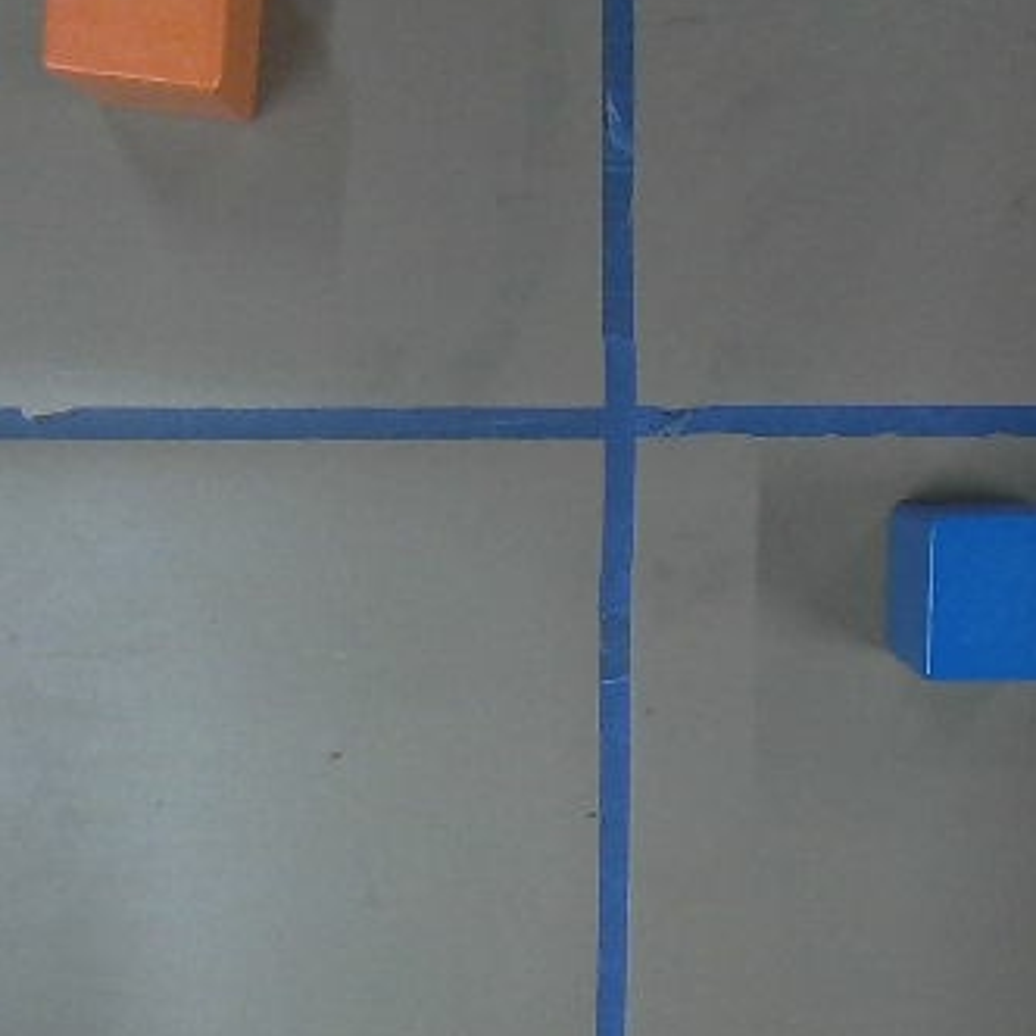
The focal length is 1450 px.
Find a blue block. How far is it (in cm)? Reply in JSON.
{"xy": [987, 575], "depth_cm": 42.4}
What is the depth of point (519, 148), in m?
0.45
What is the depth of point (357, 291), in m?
0.45
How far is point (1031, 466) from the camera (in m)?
0.47
